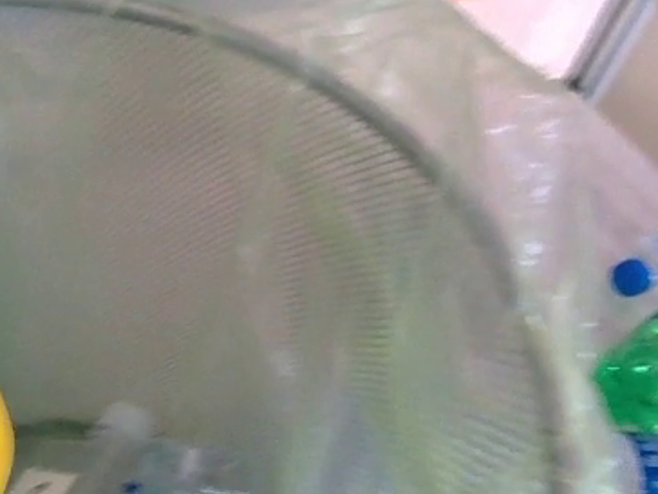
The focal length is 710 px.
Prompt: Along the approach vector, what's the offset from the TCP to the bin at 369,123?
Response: Estimated 5.7 in.

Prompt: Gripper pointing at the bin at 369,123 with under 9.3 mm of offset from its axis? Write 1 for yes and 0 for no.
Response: 0

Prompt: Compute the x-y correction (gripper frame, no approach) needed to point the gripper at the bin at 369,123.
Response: Move the gripper 0.1 in to the right and 0.8 in down.

